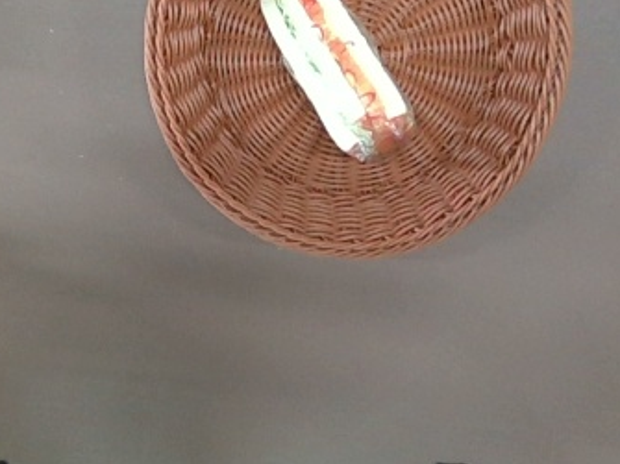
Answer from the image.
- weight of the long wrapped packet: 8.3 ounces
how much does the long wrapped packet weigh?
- 8.3 ounces
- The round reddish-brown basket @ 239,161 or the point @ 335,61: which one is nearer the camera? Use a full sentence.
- From the camera's viewpoint, the closer of the round reddish-brown basket @ 239,161 and the point @ 335,61 is the point @ 335,61.
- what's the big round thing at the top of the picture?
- a woven basket
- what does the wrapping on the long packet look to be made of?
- shiny plastic
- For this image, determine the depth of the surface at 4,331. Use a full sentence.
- The camera sees the surface at 4,331 at a depth of 631 mm.
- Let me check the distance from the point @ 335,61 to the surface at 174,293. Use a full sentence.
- The direct distance between the point @ 335,61 and the surface at 174,293 works out to 260 mm.
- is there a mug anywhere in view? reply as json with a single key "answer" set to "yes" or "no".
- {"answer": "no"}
